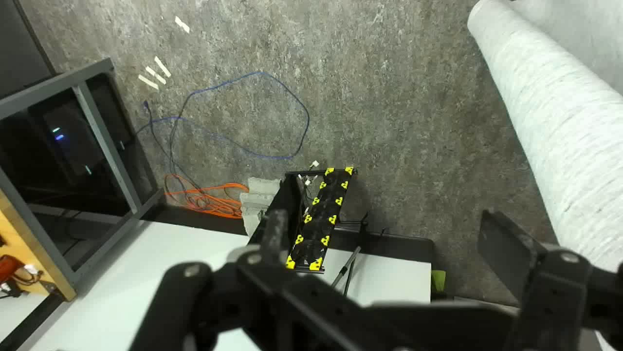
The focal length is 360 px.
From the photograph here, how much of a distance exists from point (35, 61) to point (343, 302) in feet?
8.75

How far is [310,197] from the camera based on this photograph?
176.1 centimetres

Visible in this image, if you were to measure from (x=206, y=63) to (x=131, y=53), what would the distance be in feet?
1.43

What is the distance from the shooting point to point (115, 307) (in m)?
1.71

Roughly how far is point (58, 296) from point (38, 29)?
1.41 meters

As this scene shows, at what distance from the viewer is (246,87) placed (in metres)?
1.75

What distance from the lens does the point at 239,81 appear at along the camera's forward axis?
1.74 m

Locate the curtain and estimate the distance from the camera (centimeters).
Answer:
(559,132), 39.7 centimeters

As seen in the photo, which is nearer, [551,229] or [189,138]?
[551,229]

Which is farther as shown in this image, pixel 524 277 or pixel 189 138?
pixel 189 138

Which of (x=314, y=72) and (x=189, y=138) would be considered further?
(x=189, y=138)

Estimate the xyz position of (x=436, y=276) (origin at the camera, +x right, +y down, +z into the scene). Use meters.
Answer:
(0.686, 0.549, 1.971)

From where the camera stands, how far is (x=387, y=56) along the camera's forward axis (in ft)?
4.81

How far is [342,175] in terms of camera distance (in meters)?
1.80

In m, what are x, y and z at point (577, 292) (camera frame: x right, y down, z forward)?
(0.068, 0.030, 0.092)

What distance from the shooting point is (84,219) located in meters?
2.12

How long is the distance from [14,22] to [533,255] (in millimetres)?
2661

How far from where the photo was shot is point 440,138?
1.58 m
